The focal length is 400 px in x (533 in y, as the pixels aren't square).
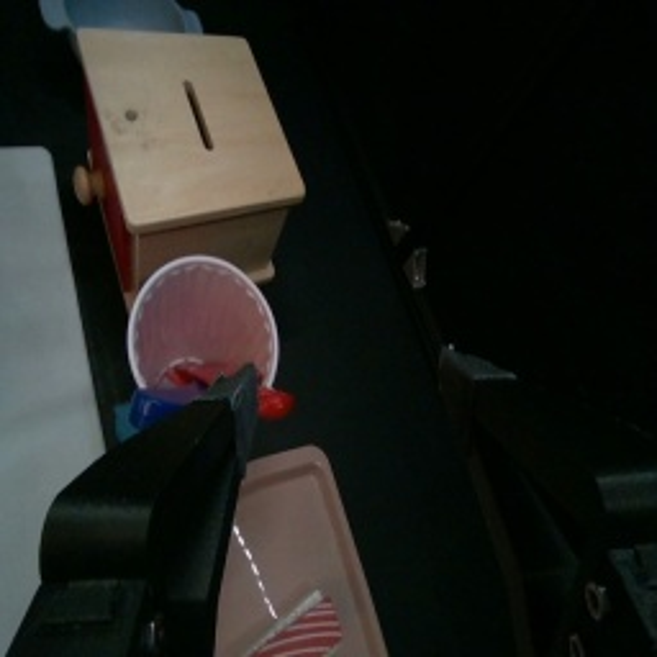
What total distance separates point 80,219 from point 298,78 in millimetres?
346

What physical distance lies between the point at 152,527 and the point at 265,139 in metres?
0.313

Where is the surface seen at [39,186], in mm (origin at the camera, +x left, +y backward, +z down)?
(262, -359, -95)

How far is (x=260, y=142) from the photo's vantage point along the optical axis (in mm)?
343

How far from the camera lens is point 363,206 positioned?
53.2cm

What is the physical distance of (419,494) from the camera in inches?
15.84

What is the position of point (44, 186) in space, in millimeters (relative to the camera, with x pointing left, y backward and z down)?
(259, -362, -95)

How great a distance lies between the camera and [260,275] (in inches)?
16.25

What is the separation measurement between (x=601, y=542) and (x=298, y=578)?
0.296m

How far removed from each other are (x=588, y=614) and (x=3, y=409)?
354mm

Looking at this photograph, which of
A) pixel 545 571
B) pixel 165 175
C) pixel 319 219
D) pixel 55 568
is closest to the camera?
pixel 55 568

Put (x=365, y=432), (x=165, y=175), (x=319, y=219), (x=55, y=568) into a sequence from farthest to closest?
1. (x=319, y=219)
2. (x=365, y=432)
3. (x=165, y=175)
4. (x=55, y=568)

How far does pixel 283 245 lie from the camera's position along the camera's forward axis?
45.3 cm

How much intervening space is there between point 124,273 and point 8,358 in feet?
0.306

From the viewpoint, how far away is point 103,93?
29.3cm

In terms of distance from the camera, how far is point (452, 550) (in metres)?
0.393

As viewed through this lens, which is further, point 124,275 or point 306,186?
point 306,186

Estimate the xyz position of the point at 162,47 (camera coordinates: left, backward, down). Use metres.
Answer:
(0.139, -0.332, -0.174)

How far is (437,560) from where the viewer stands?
1.255 ft

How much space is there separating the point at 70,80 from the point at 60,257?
17.2cm

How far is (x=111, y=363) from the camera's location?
0.331 metres

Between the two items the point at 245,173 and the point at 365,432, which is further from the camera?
the point at 365,432
